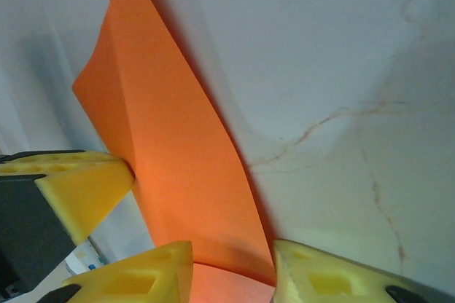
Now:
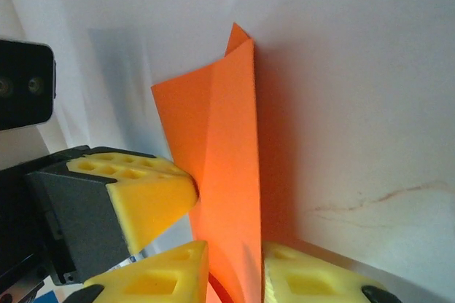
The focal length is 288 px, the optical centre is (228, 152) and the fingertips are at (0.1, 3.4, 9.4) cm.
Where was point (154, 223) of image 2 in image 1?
[94, 210]
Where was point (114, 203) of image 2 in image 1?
[47, 197]
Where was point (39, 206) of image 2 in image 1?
out of view
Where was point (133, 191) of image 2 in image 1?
[65, 182]
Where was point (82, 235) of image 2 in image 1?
[18, 239]
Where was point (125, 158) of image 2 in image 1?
[51, 157]
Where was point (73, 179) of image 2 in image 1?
out of view
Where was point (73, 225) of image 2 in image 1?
[6, 231]
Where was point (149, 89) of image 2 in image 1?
[71, 88]
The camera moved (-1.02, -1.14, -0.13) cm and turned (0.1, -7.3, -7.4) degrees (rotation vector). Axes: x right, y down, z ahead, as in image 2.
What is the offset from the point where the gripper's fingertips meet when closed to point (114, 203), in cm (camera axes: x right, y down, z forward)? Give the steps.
Same point in image 1: (47, 197)
Lens distortion: small
Corrected for the turn = (47, 197) rotated by (-0.1, 7.3, 7.4) degrees = (91, 175)
Disparity in y = 175 − 203 = -28 px
Pixels from centre = 175 − 152 = 23 px
Depth = (focal length × move down − pixels from centre × move ahead) / disparity = (288 × (-1.14) − 23 × (-0.13)) / (-28) = (-328.32 − (-2.99)) / (-28) = -325.33 / (-28) = 11.6 cm
Right of the camera = (x − centre x) × depth / focal length = (114 − 228) × 11.6 / 288 = -4.6 cm
Down from the camera = (y − centre y) × depth / focal length = (203 − 152) × 11.6 / 288 = 2.1 cm
From the fingertips = (right, down, depth) − fingertips = (-4.6, 2.1, 11.6) − (0.1, 3.4, 9.4) = (-4.7, -1.3, 2.2) cm
Between the fingers? no
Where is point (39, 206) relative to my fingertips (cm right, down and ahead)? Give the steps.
Same point in image 1: out of view, so can't triangulate
Estimated depth ≈ 13.6 cm
Right of the camera ≈ -9.1 cm
Down from the camera ≈ 2.6 cm
From the fingertips = (right, down, depth) − fingertips = (-9.1, 2.6, 13.6) − (0.1, 3.4, 9.4) = (-9.2, -0.8, 4.2) cm
Between the fingers? no
